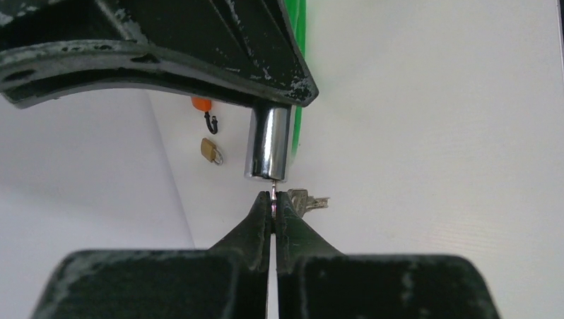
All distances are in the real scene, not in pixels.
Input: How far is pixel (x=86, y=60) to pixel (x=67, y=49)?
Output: 1.0 cm
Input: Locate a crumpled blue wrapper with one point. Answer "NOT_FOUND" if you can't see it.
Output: NOT_FOUND
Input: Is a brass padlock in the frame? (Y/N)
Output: Y
